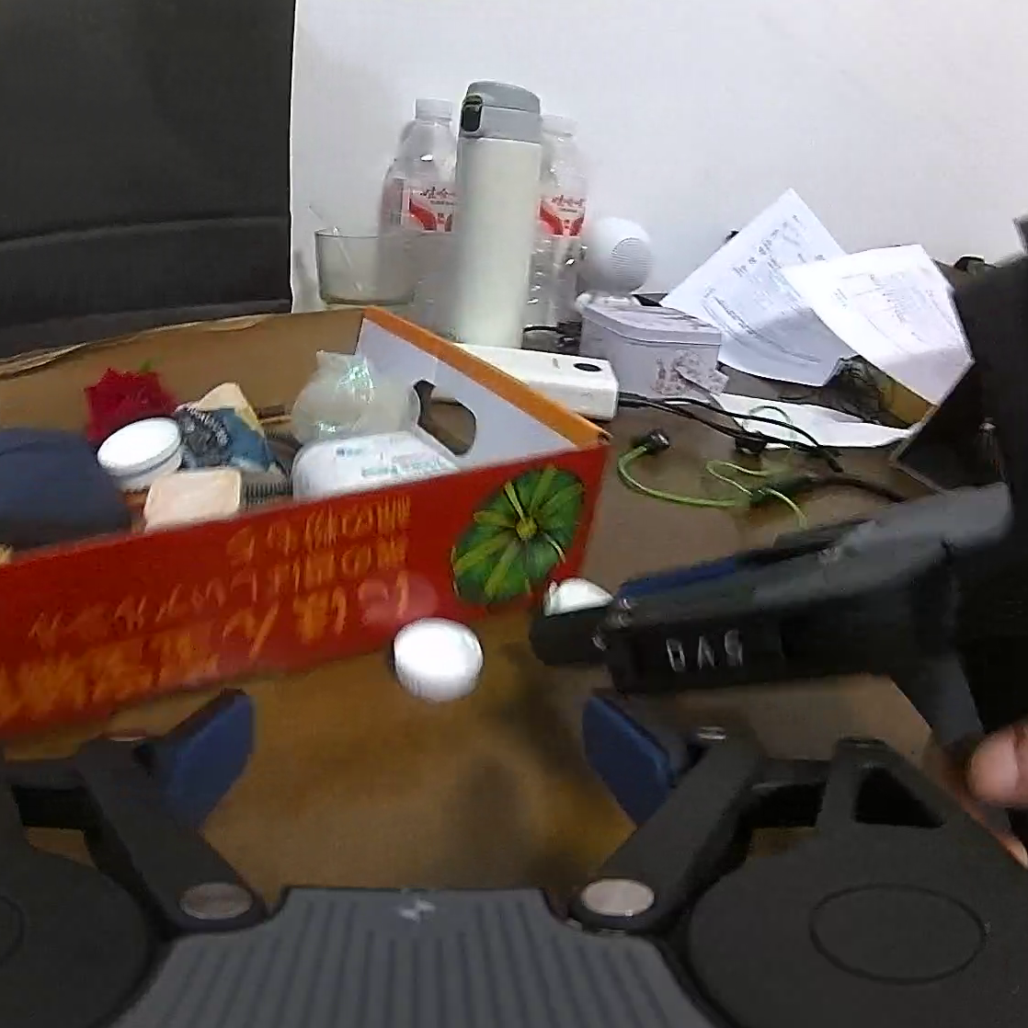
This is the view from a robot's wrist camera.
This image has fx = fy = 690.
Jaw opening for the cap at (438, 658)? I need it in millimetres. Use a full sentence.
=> In reality, the cap at (438, 658) is 31 millimetres wide.
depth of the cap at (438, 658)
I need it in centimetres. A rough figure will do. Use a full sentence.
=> Along the camera's viewing axis, the cap at (438, 658) is 23 centimetres out.
